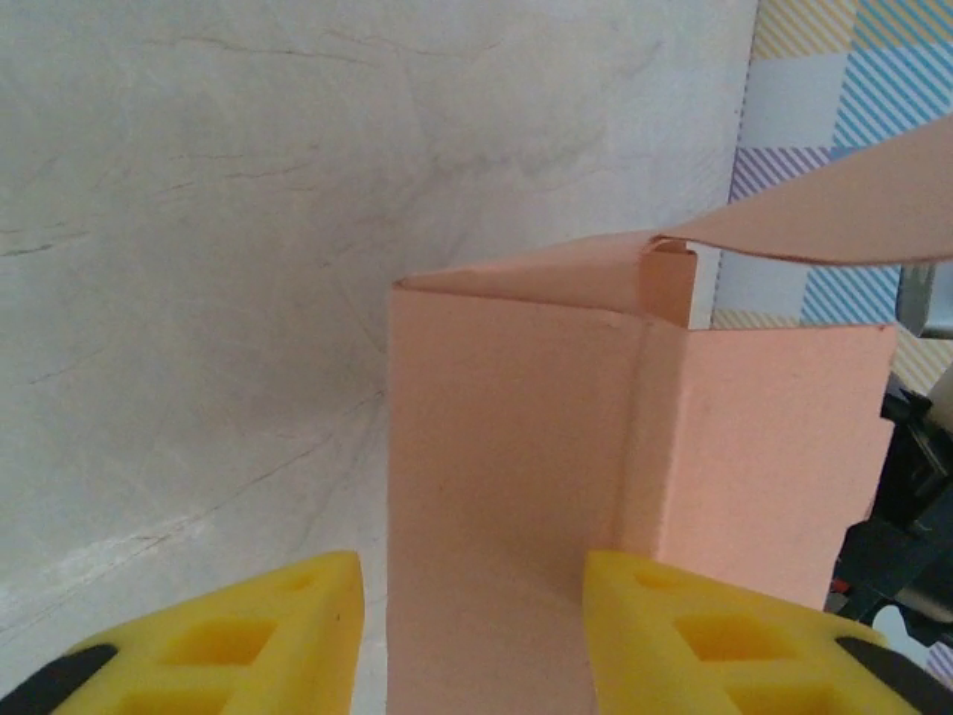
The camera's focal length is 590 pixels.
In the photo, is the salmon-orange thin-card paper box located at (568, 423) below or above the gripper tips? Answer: above
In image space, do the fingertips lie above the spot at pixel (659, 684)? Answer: yes
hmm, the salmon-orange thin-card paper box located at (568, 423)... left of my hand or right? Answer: right
